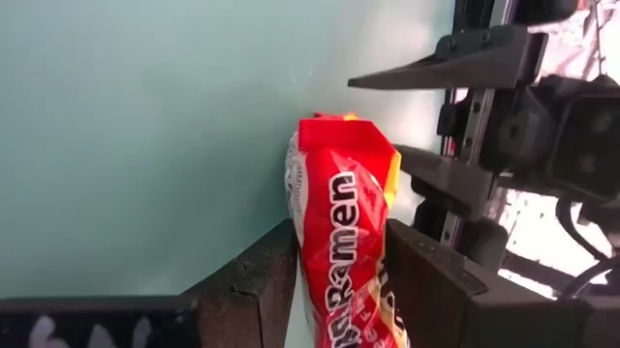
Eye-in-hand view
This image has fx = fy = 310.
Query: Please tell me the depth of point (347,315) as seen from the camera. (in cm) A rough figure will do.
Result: 9 centimetres
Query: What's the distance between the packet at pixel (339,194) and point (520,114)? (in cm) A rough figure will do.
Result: 12 centimetres
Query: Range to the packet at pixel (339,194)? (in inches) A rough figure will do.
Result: 3 inches
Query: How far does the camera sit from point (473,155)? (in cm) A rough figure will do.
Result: 17 centimetres
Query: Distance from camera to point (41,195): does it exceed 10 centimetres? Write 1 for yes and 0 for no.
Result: 0
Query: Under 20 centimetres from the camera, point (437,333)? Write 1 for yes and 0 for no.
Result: 1
